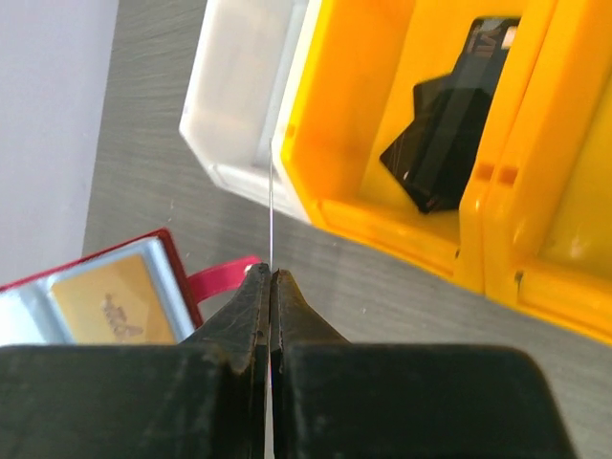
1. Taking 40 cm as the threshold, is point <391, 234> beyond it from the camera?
no
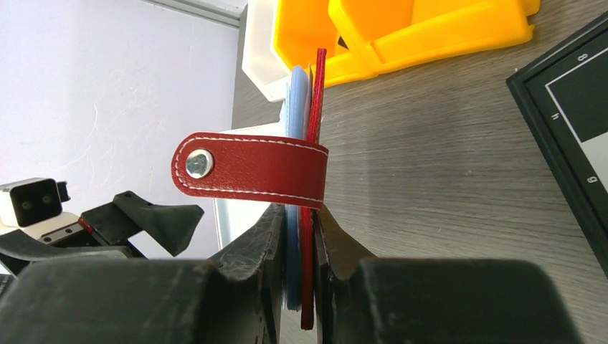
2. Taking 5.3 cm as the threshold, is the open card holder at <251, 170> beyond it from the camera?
yes
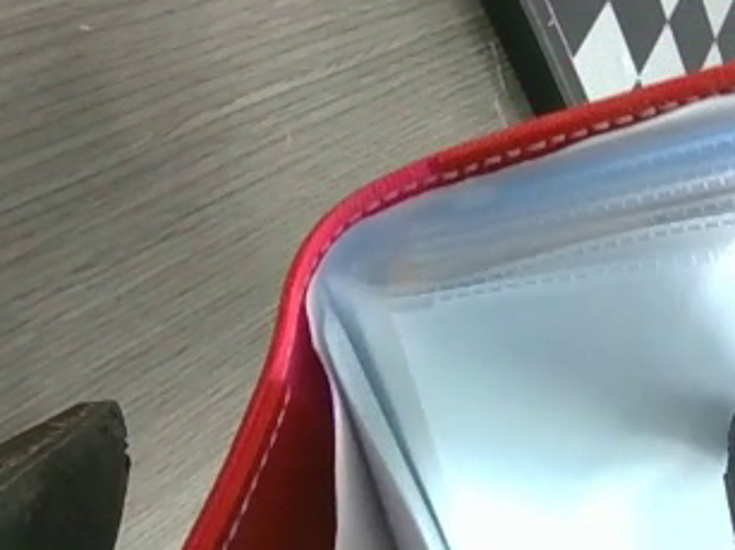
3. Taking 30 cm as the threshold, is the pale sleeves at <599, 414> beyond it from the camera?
no
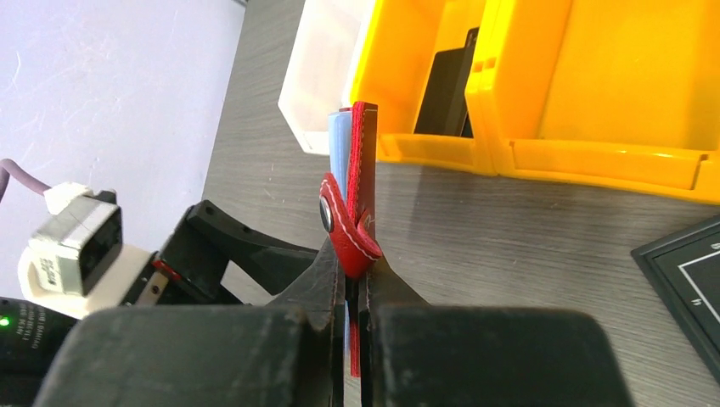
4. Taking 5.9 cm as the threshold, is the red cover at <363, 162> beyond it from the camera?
yes
